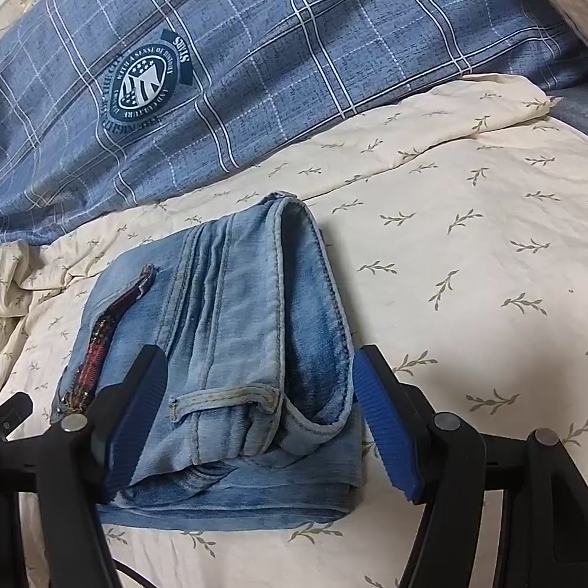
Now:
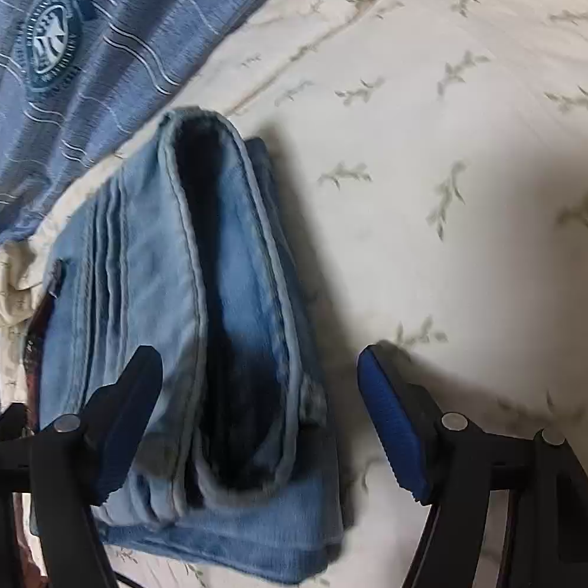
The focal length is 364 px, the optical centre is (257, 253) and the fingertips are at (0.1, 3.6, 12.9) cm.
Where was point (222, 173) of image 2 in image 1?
[301, 245]
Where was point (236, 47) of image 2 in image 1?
[299, 156]
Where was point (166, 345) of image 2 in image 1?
[253, 342]
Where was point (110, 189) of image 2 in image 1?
[217, 230]
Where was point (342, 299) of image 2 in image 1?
[369, 337]
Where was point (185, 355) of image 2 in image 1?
[268, 350]
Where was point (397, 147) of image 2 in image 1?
[416, 257]
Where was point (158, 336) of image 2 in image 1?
[246, 335]
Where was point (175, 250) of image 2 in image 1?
[266, 284]
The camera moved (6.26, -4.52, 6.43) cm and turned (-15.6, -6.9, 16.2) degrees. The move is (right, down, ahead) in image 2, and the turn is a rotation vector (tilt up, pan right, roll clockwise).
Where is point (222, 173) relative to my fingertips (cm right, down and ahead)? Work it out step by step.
In image 1: (301, 245)
Lens distortion: small
With the camera's turn undone = (301, 245) rotated by (15.6, 6.9, -16.2) degrees = (330, 123)
Disparity in x = 330 - 222 = 108 px
Pixels from centre = 330 - 257 = 73 px
Depth = (focal length × move right - pixels from centre × move ahead) / disparity = (364 × 6.26 - 73 × 6.43) / 108 = (2278.64 - 469.39) / 108 = 1809.25 / 108 = 16.8 cm
Right of the camera = (x - centre x) × depth / focal length = (222 - 257) × 16.8 / 364 = -1.6 cm
Down from the camera = (y - centre y) × depth / focal length = (173 - 253) × 16.8 / 364 = -3.7 cm
From the fingertips = (right, down, depth) - fingertips = (-1.6, -3.7, 16.8) - (0.1, 3.6, 12.9) = (-1.7, -7.3, 3.9) cm
Would closing now pinch that exact spot? no
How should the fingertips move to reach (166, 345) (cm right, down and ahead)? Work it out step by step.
In image 1: (253, 342)
Lens distortion: small
With the camera's turn undone = (253, 342) rotated by (15.6, 6.9, -16.2) degrees = (307, 234)
Disparity in x = 307 - 166 = 141 px
Pixels from centre = 307 - 257 = 50 px
Depth = (focal length × move right - pixels from centre × move ahead) / disparity = (364 × 6.26 - 50 × 6.43) / 141 = (2278.64 - 321.5) / 141 = 1957.14 / 141 = 13.9 cm
Right of the camera ≈ -3.6 cm
Down from the camera ≈ 3.7 cm
From the fingertips = (right, down, depth) - fingertips = (-3.6, 3.7, 13.9) - (0.1, 3.6, 12.9) = (-3.7, 0.1, 1.0) cm
Would closing now pinch that exact spot? maybe
